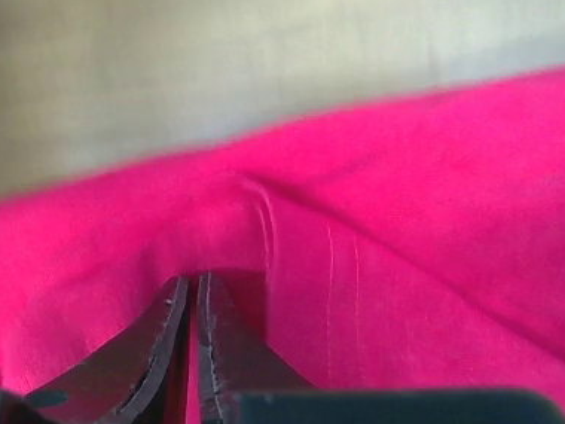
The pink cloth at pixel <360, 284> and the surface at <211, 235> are 0.040 m apart.
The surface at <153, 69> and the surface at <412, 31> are 0.068 m apart.
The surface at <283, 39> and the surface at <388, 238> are 0.058 m apart.
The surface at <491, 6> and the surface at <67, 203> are 0.120 m apart.
